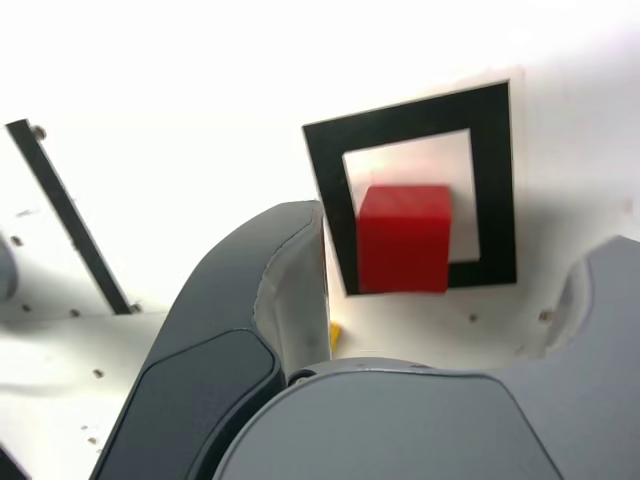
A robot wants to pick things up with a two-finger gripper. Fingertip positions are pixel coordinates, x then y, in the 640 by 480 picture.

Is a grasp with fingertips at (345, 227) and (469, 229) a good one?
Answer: Yes

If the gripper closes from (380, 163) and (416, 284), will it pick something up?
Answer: Yes

